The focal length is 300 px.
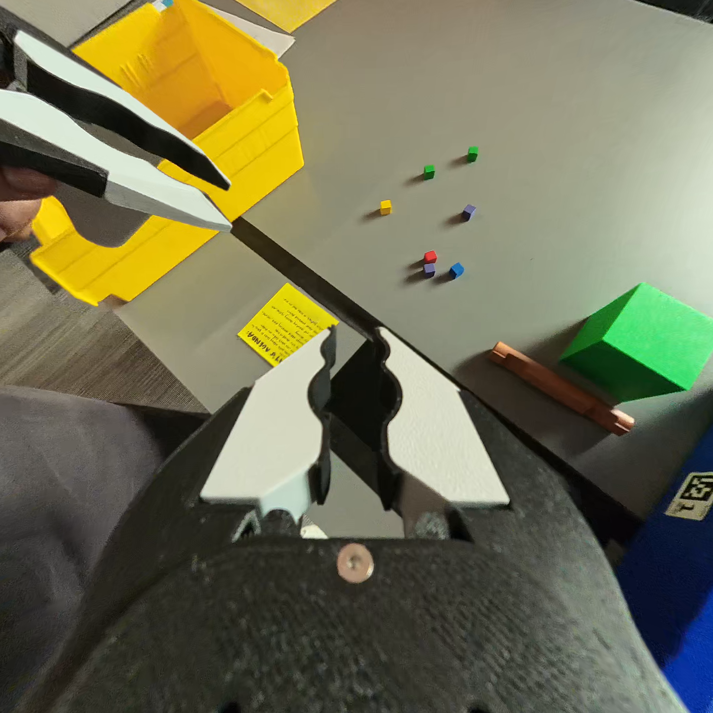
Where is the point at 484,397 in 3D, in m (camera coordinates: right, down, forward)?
(0.118, 0.038, 0.274)

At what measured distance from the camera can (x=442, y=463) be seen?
2.79 inches

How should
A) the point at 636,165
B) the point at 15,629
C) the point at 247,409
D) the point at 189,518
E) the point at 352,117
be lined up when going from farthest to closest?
the point at 352,117 > the point at 636,165 > the point at 15,629 > the point at 247,409 > the point at 189,518

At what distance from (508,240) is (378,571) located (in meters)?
0.35

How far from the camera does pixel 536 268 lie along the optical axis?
30.6 centimetres

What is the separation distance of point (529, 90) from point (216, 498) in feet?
1.77

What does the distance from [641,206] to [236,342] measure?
44.9 cm

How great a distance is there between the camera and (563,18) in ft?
1.33

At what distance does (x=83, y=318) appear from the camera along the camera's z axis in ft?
4.01

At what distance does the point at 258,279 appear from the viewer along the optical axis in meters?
0.33

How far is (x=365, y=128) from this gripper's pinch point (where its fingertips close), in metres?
0.36

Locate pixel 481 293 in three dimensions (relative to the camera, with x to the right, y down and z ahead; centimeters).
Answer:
(12.7, -6.4, 30.4)

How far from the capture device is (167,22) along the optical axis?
34.2 cm

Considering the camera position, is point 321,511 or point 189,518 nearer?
point 189,518

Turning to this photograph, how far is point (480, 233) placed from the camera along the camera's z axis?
0.32 metres

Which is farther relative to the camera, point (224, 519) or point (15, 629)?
point (15, 629)

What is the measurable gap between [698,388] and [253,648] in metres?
0.38

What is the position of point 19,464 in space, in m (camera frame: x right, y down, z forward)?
(-0.211, 0.068, 0.188)

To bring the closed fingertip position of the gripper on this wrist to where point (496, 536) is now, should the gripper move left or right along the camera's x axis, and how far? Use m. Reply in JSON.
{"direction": "right", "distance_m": 0.027}

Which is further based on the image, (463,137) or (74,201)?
(463,137)

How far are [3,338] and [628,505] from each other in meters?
1.95

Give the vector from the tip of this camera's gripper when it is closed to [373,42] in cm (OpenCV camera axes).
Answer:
(2.4, -43.7, 27.8)

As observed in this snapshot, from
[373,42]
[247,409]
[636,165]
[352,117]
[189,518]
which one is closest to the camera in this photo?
[189,518]

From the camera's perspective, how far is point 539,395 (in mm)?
270

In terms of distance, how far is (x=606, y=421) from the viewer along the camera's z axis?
245mm

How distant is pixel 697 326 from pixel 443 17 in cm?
52.8

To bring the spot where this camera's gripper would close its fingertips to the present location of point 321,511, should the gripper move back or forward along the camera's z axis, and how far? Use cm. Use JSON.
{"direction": "forward", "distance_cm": 10.6}
